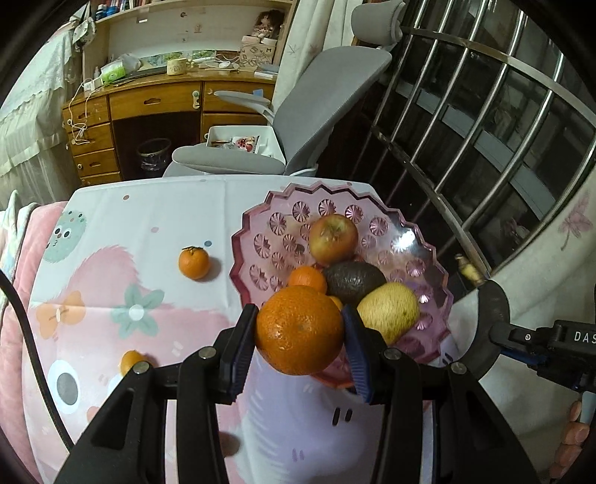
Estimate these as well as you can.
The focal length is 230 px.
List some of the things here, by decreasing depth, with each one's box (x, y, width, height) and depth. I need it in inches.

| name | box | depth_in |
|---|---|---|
| black trash bin | [137, 138, 34, 40] | 43.0 |
| white storage box | [207, 125, 79, 40] | 32.0 |
| gray office chair | [164, 0, 241, 176] | 21.7 |
| pink plastic fruit bowl | [230, 182, 223, 206] | 11.0 |
| red apple | [308, 214, 50, 52] | 10.8 |
| dark green avocado | [323, 261, 64, 46] | 10.1 |
| yellow pear | [357, 282, 63, 63] | 8.0 |

